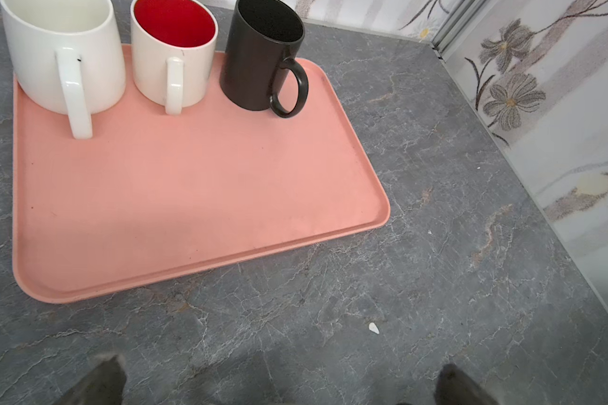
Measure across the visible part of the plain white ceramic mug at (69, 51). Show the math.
Physical size ≈ 9.0 cm
Edge pixels: (12, 63), (119, 41)
Size in pixels = sqrt((119 - 12)^2 + (63 - 41)^2) = 109 px
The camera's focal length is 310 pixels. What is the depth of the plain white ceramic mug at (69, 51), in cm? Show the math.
Depth = focal length * physical size / size in pixels = 310 * 9.0 / 109 = 25.6 cm
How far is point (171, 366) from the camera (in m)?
0.247
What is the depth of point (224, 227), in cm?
31.5
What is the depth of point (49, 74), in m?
0.266
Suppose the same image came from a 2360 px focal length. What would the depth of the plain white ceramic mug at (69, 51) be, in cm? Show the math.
Depth = focal length * physical size / size in pixels = 2360 * 9.0 / 109 = 194.9 cm
